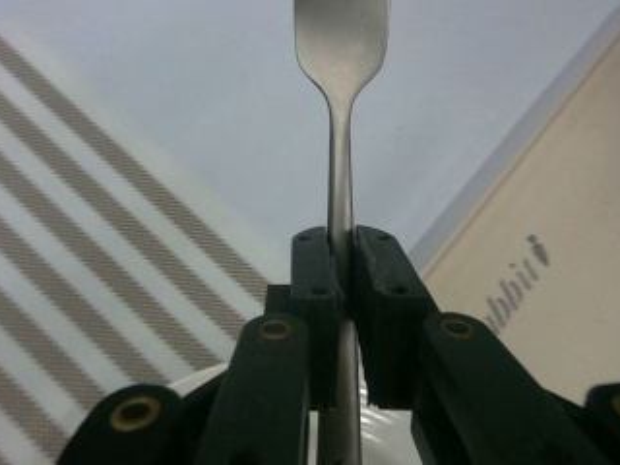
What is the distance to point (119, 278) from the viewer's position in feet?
0.694

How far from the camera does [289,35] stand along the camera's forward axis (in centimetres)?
27.4

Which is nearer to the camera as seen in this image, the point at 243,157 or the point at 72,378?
the point at 72,378

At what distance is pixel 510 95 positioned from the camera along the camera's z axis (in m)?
0.289

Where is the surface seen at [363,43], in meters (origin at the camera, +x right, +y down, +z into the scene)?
(0.012, -0.042, 0.092)

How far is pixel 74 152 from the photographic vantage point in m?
0.227

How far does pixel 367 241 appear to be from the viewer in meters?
0.089

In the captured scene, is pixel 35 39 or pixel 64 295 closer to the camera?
pixel 64 295

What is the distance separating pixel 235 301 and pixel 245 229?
39 mm

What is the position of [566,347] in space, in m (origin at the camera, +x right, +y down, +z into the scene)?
(0.145, 0.065, 0.237)

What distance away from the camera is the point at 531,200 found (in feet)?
0.860

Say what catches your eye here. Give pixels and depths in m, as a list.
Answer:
- fork [340, 117]: 0.092 m

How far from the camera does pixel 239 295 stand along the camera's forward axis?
8.62 inches

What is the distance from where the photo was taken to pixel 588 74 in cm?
29.9

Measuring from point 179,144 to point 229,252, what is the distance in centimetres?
7.0

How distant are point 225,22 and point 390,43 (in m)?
0.110

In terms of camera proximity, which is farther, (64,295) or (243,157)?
(243,157)

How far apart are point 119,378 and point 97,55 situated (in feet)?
0.606
